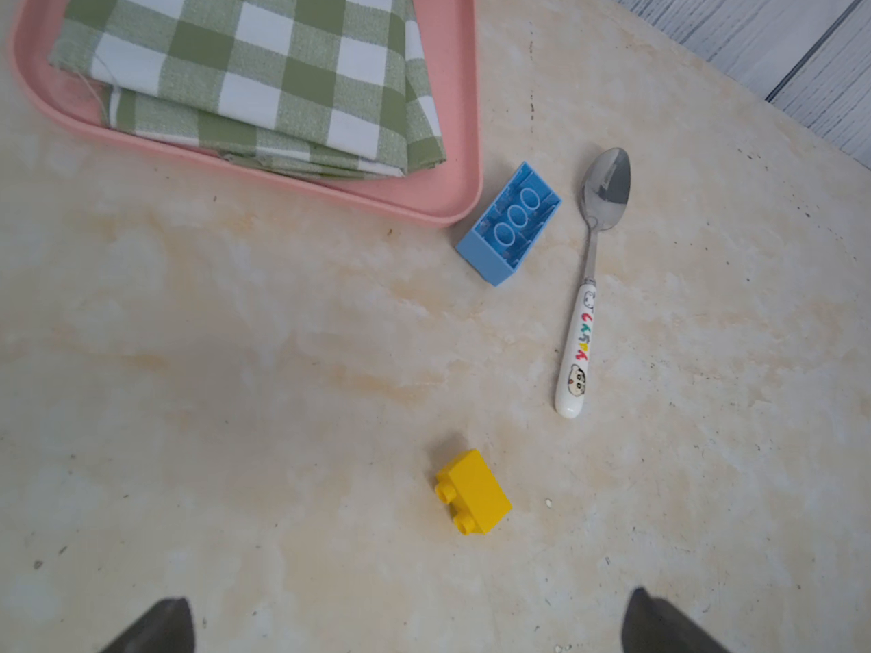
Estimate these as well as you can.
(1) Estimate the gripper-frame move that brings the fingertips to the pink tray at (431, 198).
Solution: 1.9 cm right; 4.3 cm up; 20.7 cm forward
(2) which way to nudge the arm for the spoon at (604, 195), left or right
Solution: Right
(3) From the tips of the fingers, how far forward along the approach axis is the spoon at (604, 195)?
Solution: 25.5 cm
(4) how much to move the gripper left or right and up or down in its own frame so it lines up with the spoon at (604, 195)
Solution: 13.7 cm right; 3.7 cm up
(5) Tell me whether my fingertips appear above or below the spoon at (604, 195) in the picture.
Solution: Below
